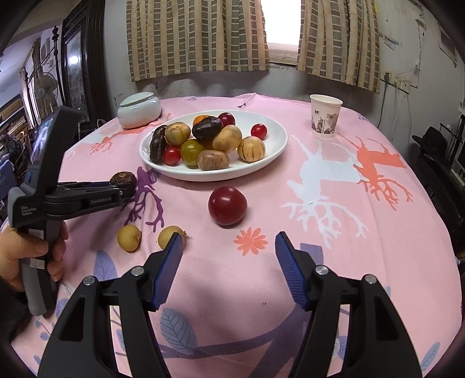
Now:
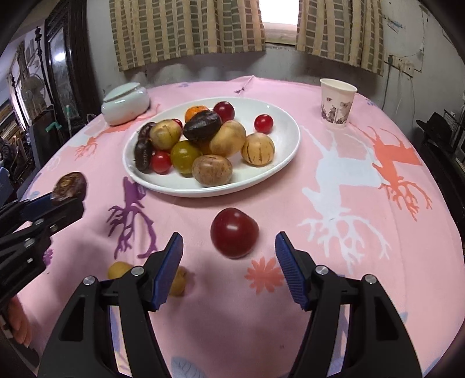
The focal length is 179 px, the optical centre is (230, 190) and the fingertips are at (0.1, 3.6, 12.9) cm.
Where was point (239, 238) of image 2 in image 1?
[230, 208]
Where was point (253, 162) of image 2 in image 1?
[247, 158]
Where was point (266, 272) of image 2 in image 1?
[251, 238]
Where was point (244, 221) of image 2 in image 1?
[235, 195]
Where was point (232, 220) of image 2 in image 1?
[226, 194]
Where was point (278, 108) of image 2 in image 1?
[272, 119]
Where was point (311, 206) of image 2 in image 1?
[294, 194]
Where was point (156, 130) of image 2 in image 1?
[170, 129]
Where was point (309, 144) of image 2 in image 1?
[297, 149]
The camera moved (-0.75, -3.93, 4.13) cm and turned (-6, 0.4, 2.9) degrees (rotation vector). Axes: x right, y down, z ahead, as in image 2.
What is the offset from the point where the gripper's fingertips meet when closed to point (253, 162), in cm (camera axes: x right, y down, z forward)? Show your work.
Same point in image 1: (247, 158)
Lens distortion: small
With the camera's turn undone = (247, 158) rotated by (6, -0.4, -2.9) degrees = (244, 137)
Disparity in y = 137 - 162 = -25 px
Pixels from centre = 137 - 190 = -53 px
Depth = (focal length * move down - pixels from centre * move ahead) / disparity = (179 * (-3.93) - (-53) * 4.13) / (-25) = (-703.47 - (-218.89)) / (-25) = -484.58 / (-25) = 19.4 cm
Right of the camera = (x - centre x) * depth / focal length = (253 - 230) * 19.4 / 179 = 2.5 cm
Down from the camera = (y - centre y) * depth / focal length = (162 - 190) * 19.4 / 179 = -3.0 cm
From the fingertips = (right, down, depth) - fingertips = (2.5, -3.0, 19.4) - (0.1, 3.6, 12.9) = (2.4, -6.6, 6.5) cm
Between the fingers? no
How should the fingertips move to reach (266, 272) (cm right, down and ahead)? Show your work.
Same point in image 1: (251, 238)
Lens distortion: too large to triangulate
Depth ~ 13.5 cm
Right of the camera ~ 3.0 cm
Down from the camera ~ 6.9 cm
From the fingertips = (right, down, depth) - fingertips = (3.0, 6.9, 13.5) - (0.1, 3.6, 12.9) = (2.9, 3.3, 0.6) cm
Between the fingers? no
